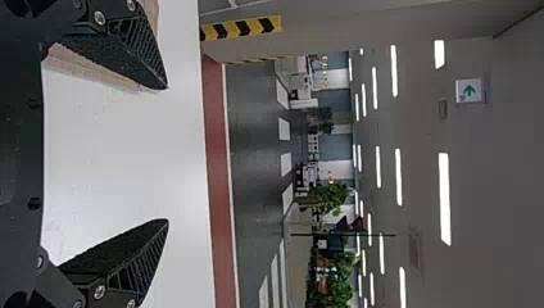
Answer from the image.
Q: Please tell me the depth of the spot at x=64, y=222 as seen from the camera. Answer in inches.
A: 12.3 inches, roughly.
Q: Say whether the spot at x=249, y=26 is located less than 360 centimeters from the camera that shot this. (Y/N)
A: Y
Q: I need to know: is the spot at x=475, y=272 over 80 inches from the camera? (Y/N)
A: Y
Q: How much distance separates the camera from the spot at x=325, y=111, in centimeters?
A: Close to 1050.0 centimeters.
